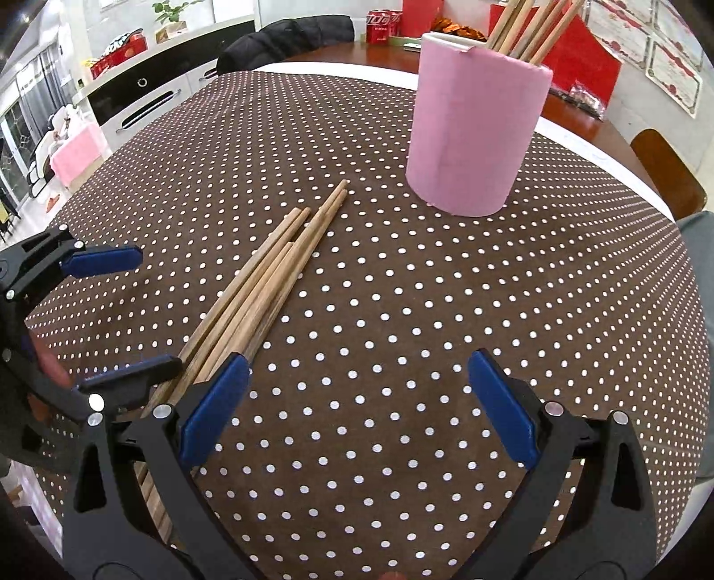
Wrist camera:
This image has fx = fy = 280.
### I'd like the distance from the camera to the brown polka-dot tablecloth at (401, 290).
6.0 in

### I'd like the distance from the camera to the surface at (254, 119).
10.4 in

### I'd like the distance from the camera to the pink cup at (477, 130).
4.7 in

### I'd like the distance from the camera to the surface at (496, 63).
3.4 in

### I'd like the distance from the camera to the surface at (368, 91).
12.0 in

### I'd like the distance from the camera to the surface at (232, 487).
3.7 in

